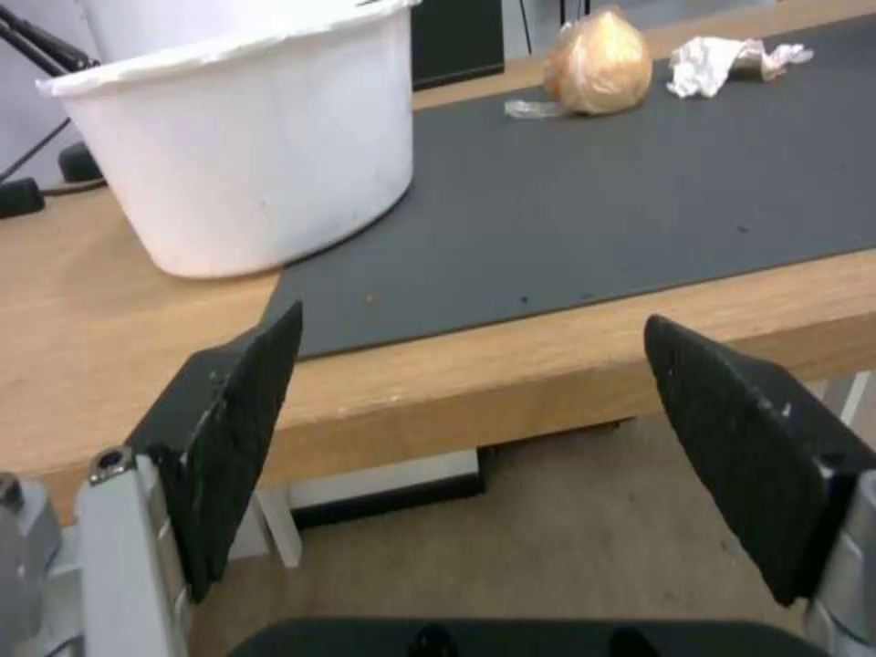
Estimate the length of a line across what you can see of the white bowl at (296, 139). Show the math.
Actual span ≈ 17.7 cm
Opposite edges: (109, 184), (411, 113)
Span in pixels = √((411 − 109)² + (184 − 113)²) = 310 px
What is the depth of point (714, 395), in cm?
9.2
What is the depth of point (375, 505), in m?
1.13
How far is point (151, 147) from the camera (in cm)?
21.6
